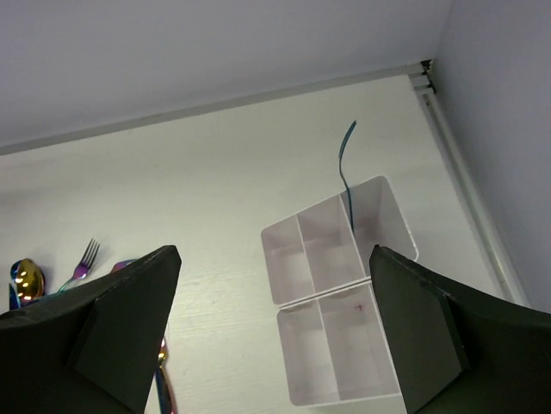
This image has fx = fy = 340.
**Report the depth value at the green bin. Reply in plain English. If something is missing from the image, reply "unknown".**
unknown

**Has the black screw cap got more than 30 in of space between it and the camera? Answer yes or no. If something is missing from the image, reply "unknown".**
unknown

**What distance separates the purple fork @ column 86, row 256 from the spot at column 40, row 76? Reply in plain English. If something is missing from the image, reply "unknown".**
Around 11.4 in, point to point.

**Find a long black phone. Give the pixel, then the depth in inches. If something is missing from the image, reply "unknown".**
unknown

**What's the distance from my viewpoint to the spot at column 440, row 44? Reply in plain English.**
It's about 21.4 in away.

